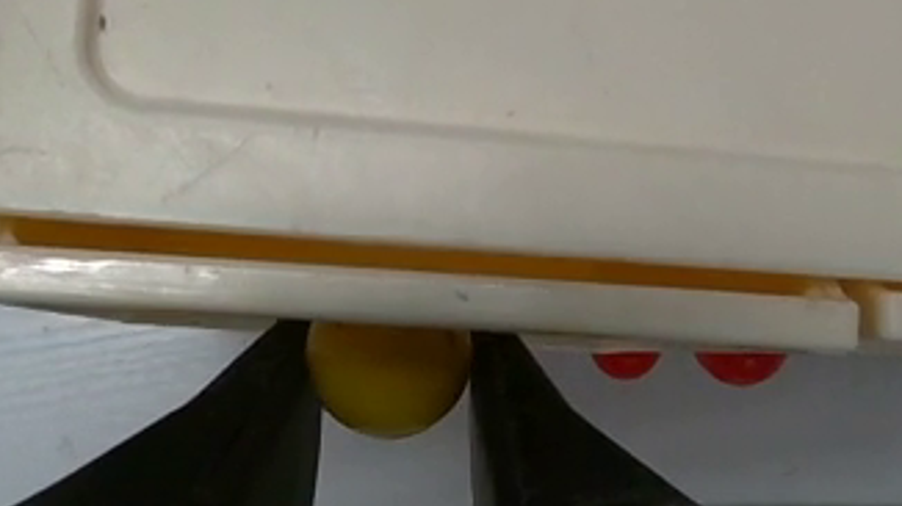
claw tip to the yellow knob distance: 2.5 cm
